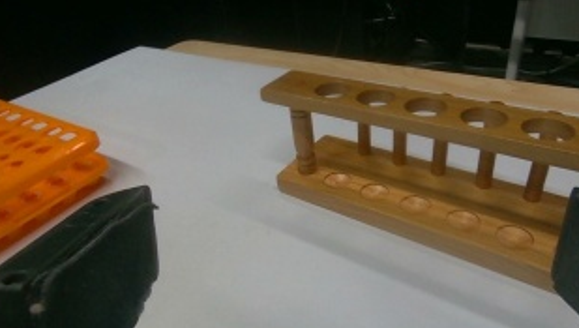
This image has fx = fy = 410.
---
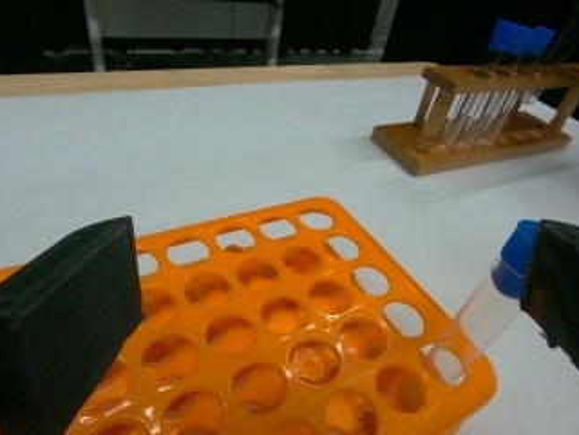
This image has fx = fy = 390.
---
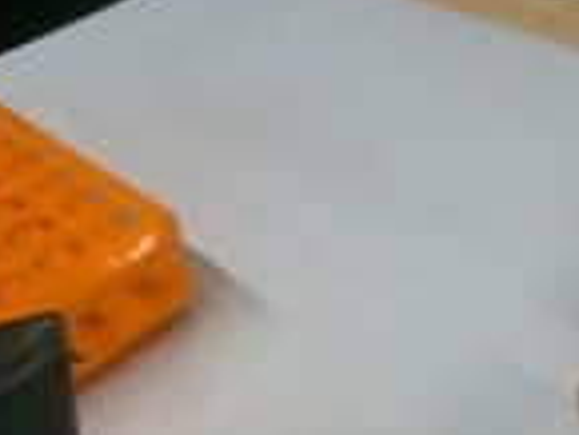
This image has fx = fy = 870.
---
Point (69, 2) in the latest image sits 128.1 cm from the camera.
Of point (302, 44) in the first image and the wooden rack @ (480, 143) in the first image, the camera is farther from point (302, 44) in the first image.
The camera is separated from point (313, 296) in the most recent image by 34.4 cm.
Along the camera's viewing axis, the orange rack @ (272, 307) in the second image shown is 15.9 cm out.
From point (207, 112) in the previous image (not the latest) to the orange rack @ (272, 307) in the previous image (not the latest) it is 26.5 cm.
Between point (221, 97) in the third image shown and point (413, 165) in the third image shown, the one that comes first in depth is point (413, 165) in the third image shown.
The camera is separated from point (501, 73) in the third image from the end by 181.6 cm.
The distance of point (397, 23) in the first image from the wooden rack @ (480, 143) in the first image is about 193.6 cm.
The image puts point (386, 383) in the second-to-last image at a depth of 14.2 cm.
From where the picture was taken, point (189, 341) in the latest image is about 33.7 cm away.
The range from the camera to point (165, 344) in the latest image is 33.8 cm.
